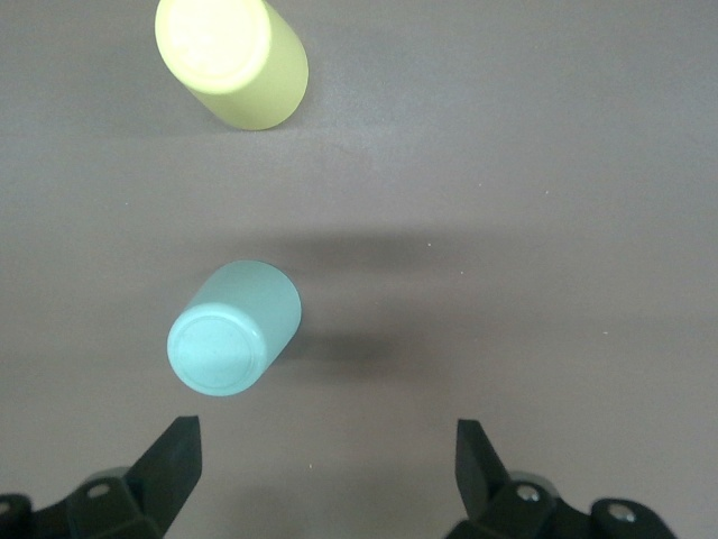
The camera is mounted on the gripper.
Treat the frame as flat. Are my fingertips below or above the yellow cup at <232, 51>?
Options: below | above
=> below
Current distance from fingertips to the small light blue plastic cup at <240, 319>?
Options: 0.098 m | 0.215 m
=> 0.098 m
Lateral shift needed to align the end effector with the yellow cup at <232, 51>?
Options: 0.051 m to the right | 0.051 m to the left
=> 0.051 m to the left
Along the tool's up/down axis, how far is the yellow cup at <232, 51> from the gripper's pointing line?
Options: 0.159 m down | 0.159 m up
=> 0.159 m up
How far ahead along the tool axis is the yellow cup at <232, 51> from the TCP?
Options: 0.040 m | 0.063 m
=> 0.063 m
